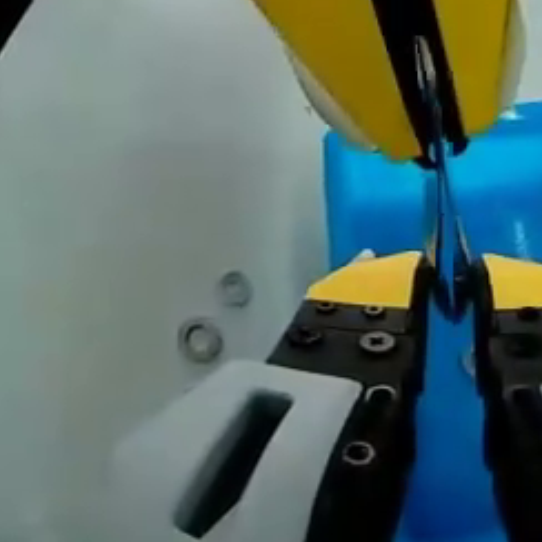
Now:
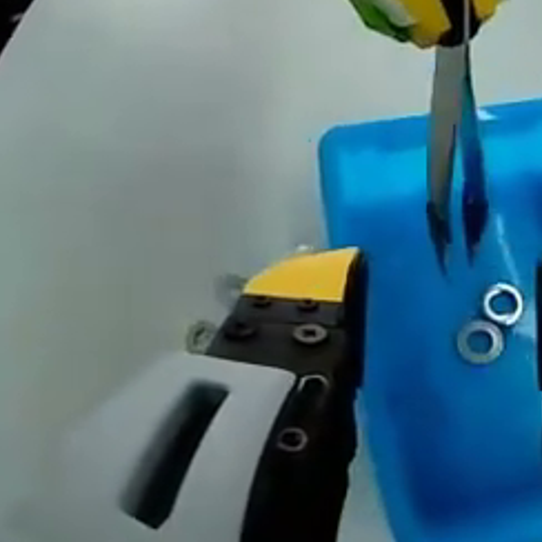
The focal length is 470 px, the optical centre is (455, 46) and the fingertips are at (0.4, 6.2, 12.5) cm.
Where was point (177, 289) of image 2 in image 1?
[174, 286]
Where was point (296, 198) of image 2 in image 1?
[302, 199]
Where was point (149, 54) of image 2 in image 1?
[160, 43]
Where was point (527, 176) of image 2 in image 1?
out of view
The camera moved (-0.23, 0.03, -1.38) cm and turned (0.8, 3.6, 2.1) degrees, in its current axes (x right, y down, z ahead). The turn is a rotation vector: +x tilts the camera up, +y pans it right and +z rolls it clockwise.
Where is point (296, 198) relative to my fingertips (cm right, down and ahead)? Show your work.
Same point in image 1: (302, 199)
Lens distortion: too large to triangulate
Estimated depth: about 20.7 cm
Right of the camera: about -7.6 cm
Down from the camera: about 7.3 cm
Offset = (right, down, depth) - fingertips = (-7.6, 7.3, 20.7) - (0.4, 6.2, 12.5) = (-8.0, 1.1, 8.2) cm
Would closing now pinch that exact spot? no
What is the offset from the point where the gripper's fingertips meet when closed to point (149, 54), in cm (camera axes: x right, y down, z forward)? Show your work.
Same point in image 1: (160, 43)
Lens distortion: too large to triangulate
Estimated depth: about 26.3 cm
Right of the camera: about -20.2 cm
Down from the camera: about 0.5 cm
Offset = (right, down, depth) - fingertips = (-20.2, 0.5, 26.3) - (0.4, 6.2, 12.5) = (-20.6, -5.7, 13.8) cm
Would closing now pinch that exact spot? no
